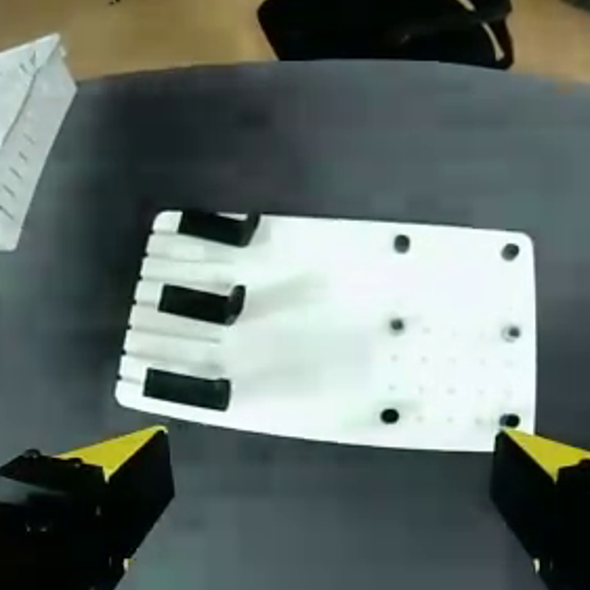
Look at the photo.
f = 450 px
To pick up the white board, how wide is it across? Answer in a sentence.

The estimated width of the white board is 156 mm.

How much distance separates the camera from the white board? Answer in a sentence.

The camera sees the white board at a depth of 302 mm.

